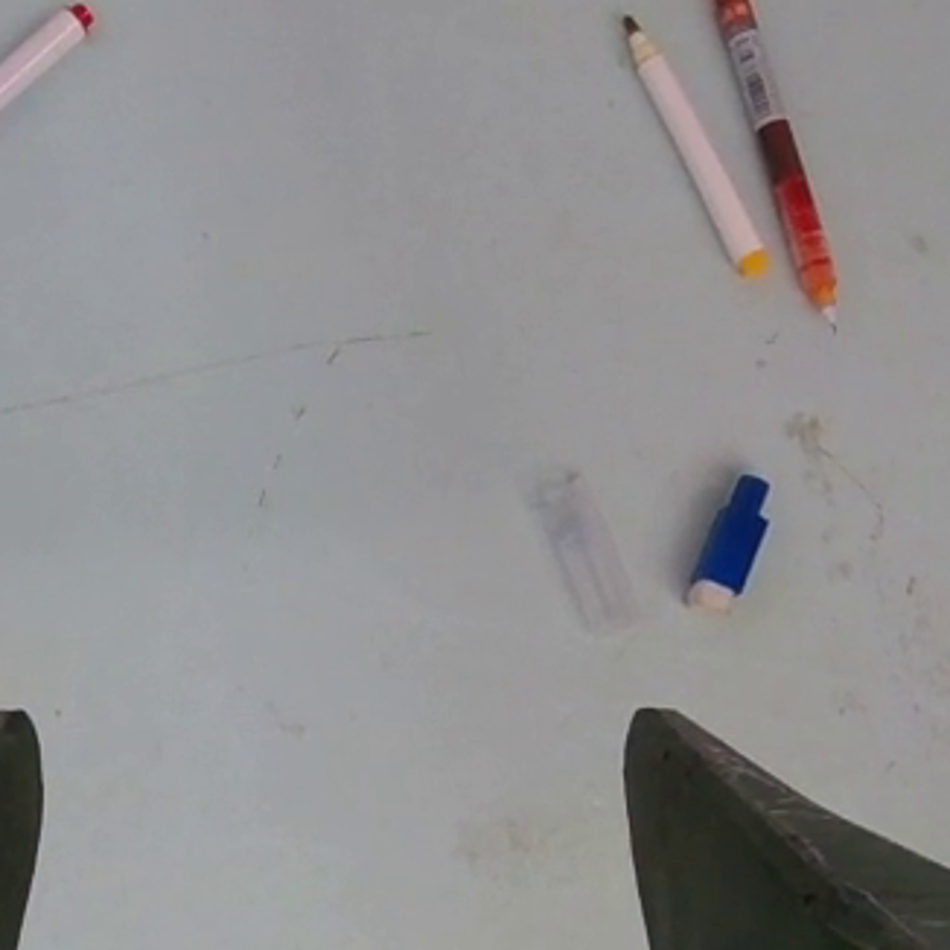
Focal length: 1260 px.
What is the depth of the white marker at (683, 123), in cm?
38.3
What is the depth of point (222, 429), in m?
0.35
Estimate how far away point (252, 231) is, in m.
0.36
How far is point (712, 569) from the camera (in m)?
0.34
